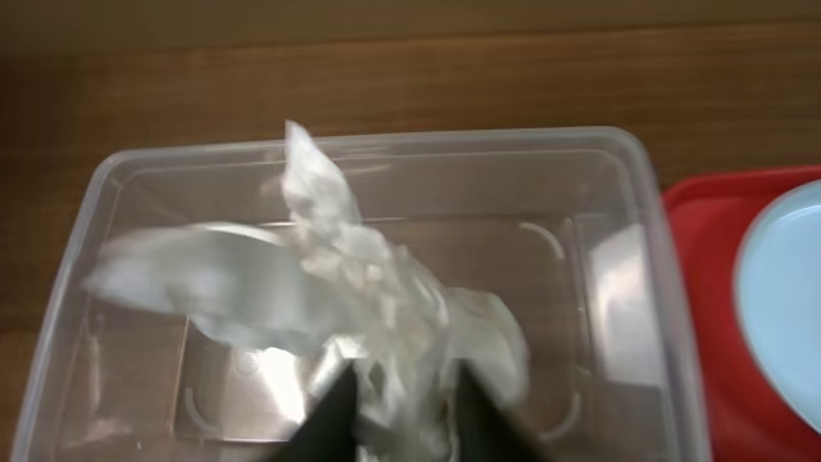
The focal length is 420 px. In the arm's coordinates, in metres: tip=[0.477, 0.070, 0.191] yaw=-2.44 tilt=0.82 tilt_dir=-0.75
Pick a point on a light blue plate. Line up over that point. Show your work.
Light blue plate: at (779, 261)
Spot straight below the gripper: (443, 385)
Gap right in the image: about 0.228 m
Gap up in the image: about 0.081 m
Image right, in the arm's axes = (cos(yaw), sin(yaw)) = (cos(-2.44), sin(-2.44)) = (-0.764, -0.645)
Image up, in the arm's axes = (-sin(yaw), cos(yaw)) = (0.645, -0.764)
Move = gap right * image right + gap up * image up = 0.228 * (-0.764, -0.645) + 0.081 * (0.645, -0.764) = (-0.122, -0.209) m
Goal = tip + move = (0.477, 0.070) + (-0.122, -0.209) = (0.355, -0.139) m
Length of the move = sqrt((-0.122)^2 + (-0.209)^2) = 0.242 m
Already lined up (within 0.02 m)? 0.242 >= 0.02, so no
